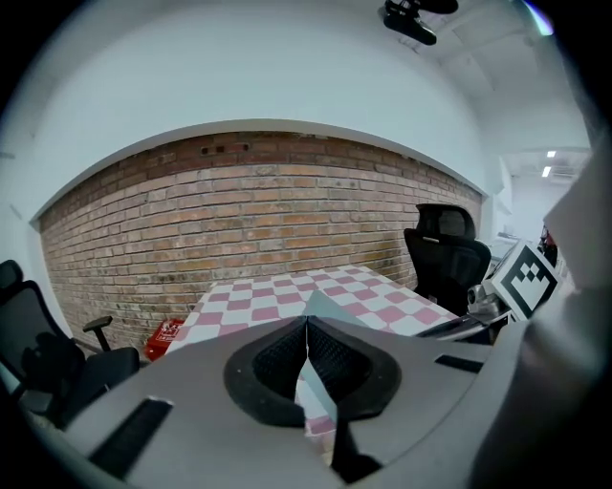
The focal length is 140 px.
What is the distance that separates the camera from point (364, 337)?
2.76 inches

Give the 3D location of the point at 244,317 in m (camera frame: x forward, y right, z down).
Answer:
(0.391, -0.188, 0.218)

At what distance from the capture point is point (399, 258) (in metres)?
0.908

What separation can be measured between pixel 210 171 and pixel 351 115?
0.688m

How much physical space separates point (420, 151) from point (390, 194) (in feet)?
1.130

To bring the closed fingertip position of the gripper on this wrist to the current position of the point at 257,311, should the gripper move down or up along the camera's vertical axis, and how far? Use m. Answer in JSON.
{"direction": "down", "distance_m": 0.157}

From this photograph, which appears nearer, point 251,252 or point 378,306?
point 378,306

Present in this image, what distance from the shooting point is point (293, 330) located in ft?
0.294

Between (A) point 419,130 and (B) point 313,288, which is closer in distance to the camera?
(B) point 313,288

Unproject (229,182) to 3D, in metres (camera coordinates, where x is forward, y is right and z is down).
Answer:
(0.568, -0.339, -0.279)

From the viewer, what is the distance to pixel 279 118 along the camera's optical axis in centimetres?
44.8

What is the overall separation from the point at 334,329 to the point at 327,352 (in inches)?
0.61

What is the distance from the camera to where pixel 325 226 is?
0.723m

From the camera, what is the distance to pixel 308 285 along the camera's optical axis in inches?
23.50

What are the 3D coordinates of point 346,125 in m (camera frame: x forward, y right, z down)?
(0.519, 0.177, -0.533)

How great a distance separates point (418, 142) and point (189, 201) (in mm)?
1293

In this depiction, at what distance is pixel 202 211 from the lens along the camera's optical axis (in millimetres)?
558

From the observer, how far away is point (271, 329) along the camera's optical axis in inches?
3.44

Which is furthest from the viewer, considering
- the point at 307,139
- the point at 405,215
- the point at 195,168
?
the point at 405,215

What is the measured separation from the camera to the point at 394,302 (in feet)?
1.400

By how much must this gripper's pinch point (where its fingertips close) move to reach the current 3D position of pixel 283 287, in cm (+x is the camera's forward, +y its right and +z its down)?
(46.5, -10.2, 12.1)

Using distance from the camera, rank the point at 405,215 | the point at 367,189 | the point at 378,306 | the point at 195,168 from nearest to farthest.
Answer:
the point at 378,306
the point at 195,168
the point at 367,189
the point at 405,215

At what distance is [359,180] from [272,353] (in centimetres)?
83.6

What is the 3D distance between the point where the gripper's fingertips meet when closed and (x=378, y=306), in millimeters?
408

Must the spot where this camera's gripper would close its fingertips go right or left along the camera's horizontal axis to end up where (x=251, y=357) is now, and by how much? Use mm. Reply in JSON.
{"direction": "left", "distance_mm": 34}

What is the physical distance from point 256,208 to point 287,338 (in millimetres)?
622

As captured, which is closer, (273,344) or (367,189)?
(273,344)
